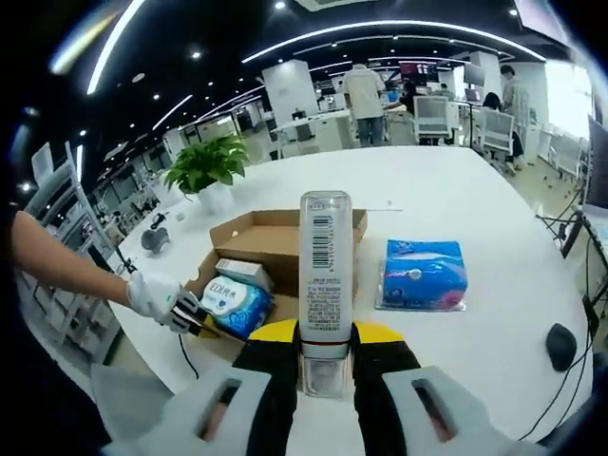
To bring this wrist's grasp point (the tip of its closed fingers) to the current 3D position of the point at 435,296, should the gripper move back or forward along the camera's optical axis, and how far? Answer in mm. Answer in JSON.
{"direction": "forward", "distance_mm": 124}

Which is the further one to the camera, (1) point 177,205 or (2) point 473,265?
(1) point 177,205

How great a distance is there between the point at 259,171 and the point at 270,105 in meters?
5.076

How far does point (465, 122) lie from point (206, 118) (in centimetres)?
664.2

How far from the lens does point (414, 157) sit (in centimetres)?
76.2

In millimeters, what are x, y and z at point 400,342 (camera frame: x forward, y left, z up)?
(79, -38, -52)

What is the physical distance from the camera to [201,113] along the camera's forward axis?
4497mm

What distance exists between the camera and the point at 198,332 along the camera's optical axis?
0.271 meters

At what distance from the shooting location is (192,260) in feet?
1.741

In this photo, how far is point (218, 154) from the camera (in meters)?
0.641

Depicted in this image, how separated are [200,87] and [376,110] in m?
4.431

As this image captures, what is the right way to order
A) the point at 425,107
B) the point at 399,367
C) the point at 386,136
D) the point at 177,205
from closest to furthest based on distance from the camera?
the point at 399,367, the point at 177,205, the point at 425,107, the point at 386,136

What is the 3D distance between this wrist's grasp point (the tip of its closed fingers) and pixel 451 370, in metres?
0.221

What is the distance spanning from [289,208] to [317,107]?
525.3 cm

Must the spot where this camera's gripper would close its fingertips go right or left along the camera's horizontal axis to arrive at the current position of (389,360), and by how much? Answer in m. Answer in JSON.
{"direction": "right", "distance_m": 0.017}

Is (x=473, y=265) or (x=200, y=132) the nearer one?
(x=473, y=265)

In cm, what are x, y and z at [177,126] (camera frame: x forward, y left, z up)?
(425.1, 426.4, 317.4)

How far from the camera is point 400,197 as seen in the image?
1.759ft

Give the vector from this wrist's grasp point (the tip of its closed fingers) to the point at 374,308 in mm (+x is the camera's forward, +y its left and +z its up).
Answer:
(171, -78, -67)

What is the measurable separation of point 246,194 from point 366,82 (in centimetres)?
213.0

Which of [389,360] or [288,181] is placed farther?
[288,181]

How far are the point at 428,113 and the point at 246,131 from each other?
5.100 m

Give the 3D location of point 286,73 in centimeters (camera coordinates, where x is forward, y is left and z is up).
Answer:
(409.8, 88.7, 429.2)

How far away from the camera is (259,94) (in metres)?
4.704

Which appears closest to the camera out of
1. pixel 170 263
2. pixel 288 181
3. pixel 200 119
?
pixel 170 263

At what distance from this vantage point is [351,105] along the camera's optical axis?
215.0 centimetres

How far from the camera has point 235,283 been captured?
13.03 inches
